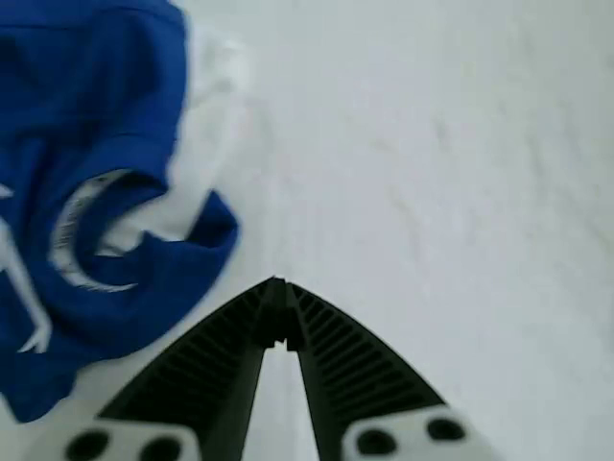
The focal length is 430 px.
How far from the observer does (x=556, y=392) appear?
18.7cm

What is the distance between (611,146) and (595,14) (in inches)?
2.26

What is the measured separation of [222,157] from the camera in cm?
21.5

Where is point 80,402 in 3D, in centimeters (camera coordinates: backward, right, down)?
(-21.0, -10.9, 8.3)

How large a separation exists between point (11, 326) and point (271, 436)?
0.127 meters

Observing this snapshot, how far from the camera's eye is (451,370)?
195 mm

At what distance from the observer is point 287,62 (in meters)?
0.209

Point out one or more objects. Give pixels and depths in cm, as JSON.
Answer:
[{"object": "crumpled blue shirt", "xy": [91, 202], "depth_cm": 18.4}]

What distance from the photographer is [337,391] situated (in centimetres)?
8.9

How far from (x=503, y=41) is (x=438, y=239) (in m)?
0.091

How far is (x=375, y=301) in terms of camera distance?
0.202m

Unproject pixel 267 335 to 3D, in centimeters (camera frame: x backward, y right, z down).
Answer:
(-11.8, -1.1, 2.9)

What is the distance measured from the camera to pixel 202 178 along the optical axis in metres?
0.214

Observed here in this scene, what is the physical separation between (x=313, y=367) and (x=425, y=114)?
0.141m

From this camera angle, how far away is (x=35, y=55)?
19.1 cm
